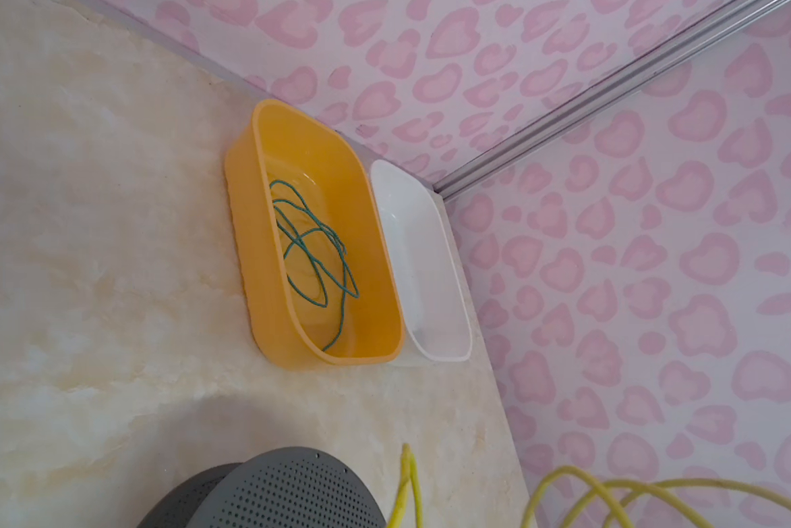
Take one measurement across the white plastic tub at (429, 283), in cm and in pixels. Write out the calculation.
Physical span: about 24.2 cm
Edge pixels: (411, 176), (433, 362)
Span in pixels = sqrt((433 - 411)^2 + (362 - 176)^2) = 187 px
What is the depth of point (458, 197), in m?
0.91
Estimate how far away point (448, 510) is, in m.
0.55
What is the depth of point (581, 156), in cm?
78.1
